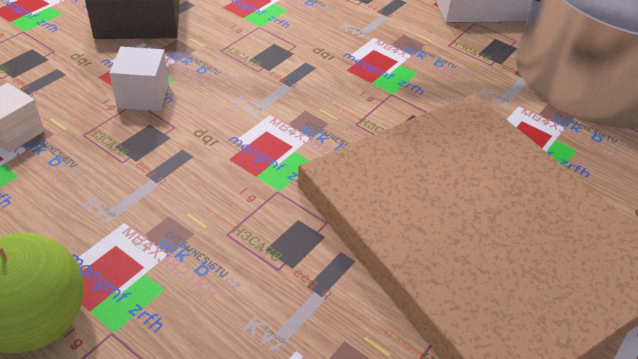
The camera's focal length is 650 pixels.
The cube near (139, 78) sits 21.1 in from the camera.
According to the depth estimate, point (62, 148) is 20.5 in from the camera.
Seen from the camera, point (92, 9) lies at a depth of 23.7 in.
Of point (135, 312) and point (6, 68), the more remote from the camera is point (6, 68).
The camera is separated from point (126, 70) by 21.1 in.
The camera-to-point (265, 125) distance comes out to 21.9 in.
